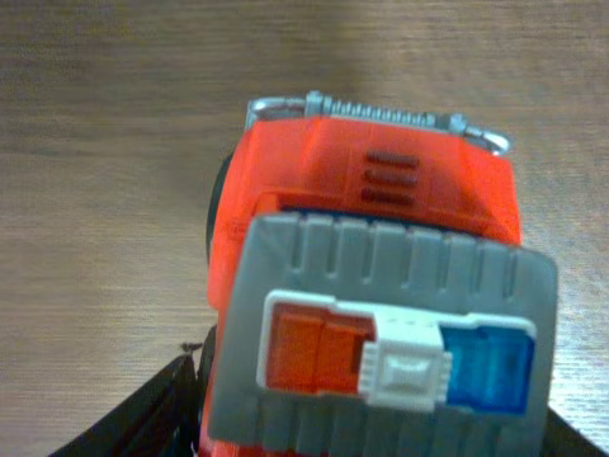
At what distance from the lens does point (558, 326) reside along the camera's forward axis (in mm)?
164

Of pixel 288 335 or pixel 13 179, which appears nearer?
pixel 288 335

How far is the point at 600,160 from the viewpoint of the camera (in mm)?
150

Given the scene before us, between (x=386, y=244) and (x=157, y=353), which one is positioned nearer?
(x=386, y=244)

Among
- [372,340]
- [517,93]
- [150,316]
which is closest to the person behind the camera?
[372,340]

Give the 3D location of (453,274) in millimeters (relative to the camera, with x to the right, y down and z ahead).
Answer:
(23, 7, 62)

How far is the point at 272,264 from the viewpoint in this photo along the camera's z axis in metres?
0.062

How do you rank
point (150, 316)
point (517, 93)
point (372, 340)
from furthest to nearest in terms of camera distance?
point (150, 316), point (517, 93), point (372, 340)

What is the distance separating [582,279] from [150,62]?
185mm

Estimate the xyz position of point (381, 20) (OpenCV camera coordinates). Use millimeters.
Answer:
(27, -74, 146)

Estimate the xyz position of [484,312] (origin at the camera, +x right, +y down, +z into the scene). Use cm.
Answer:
(2.7, 1.3, 6.1)

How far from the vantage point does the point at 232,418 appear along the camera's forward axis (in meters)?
0.061

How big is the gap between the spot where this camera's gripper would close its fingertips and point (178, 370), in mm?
31

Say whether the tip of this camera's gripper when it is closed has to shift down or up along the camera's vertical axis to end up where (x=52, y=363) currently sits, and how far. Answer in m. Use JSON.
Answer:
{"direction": "down", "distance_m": 0.023}

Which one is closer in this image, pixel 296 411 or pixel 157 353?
pixel 296 411

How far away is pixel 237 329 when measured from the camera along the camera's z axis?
0.203 feet

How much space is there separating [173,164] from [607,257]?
172mm

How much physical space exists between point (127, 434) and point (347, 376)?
3.4 cm

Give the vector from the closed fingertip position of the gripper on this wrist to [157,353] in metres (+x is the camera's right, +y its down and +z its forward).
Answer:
(-0.063, 0.018, 0.078)

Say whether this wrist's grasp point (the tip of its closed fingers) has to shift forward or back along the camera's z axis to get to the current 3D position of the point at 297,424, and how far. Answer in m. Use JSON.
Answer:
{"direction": "back", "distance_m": 0.034}

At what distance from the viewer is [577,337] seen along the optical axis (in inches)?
6.48

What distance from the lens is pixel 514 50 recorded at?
0.145 metres

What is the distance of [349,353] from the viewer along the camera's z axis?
0.061 m

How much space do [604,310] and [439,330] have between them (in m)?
0.145

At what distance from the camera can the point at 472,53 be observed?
146 millimetres

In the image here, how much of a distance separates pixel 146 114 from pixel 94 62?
0.087 feet
